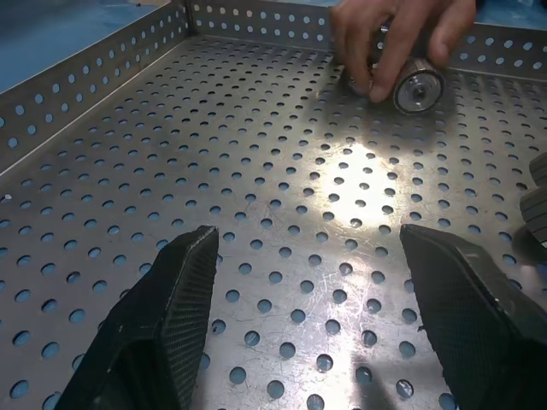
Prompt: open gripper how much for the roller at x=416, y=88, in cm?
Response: roughly 3.8 cm

